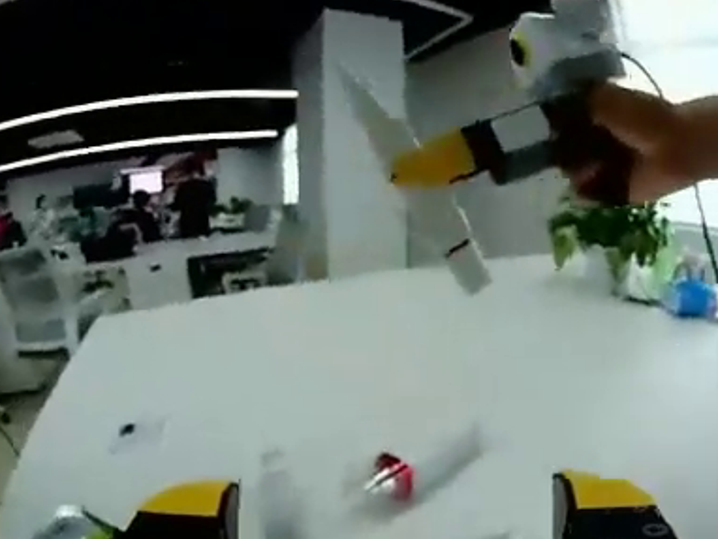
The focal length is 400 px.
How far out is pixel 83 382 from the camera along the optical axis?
1.778 ft

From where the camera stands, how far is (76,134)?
13.766 ft

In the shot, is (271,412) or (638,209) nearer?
(271,412)

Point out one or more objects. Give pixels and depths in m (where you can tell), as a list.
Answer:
- red cap (391, 474): 0.304 m
- clear small bottle (280, 506)
- green plant (613, 239): 0.933 m
- white tube (433, 215): 0.247 m

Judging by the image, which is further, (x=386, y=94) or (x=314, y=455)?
(x=386, y=94)

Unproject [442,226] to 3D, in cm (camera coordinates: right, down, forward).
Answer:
(5.3, -2.8, 24.8)

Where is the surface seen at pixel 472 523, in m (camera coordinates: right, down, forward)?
(0.090, 0.207, 0.269)

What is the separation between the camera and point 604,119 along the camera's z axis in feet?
0.673

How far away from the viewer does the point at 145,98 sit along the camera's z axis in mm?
4023

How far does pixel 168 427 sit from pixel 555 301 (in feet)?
2.864

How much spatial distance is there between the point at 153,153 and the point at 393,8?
3.676 meters

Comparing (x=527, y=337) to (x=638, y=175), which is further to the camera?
(x=527, y=337)

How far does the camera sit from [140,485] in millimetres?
316

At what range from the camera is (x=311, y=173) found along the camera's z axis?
314.1cm

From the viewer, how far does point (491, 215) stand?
3210 millimetres

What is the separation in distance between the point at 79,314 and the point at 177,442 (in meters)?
1.571

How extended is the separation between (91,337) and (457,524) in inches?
34.34

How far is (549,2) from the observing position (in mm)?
2443
